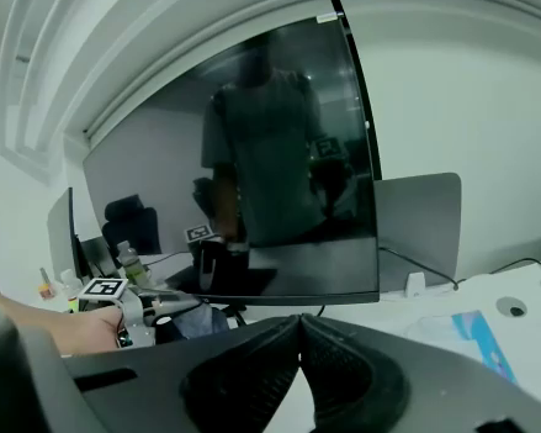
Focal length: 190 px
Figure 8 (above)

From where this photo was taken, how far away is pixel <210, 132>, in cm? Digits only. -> 23.8
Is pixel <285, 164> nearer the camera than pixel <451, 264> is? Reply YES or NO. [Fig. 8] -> YES
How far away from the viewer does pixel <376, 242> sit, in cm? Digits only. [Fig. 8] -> 20.1
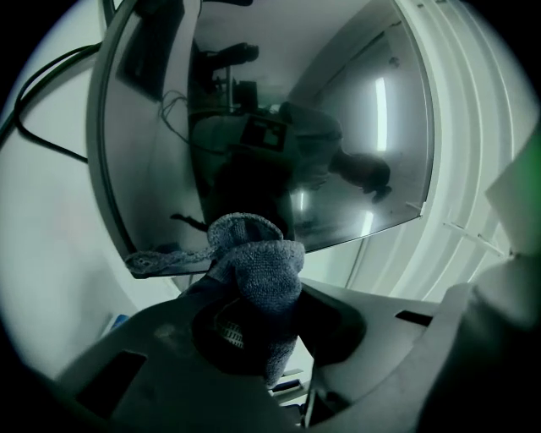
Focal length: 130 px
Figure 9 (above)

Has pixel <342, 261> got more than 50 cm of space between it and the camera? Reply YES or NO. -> YES
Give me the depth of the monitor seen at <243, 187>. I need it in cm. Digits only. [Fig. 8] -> 24.3
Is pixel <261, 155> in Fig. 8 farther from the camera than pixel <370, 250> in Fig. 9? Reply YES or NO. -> NO
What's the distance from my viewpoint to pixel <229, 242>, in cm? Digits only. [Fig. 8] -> 27.5
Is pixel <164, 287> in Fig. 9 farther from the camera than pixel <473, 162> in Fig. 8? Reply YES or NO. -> NO
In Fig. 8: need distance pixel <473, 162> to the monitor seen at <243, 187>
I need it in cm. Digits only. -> 70.1
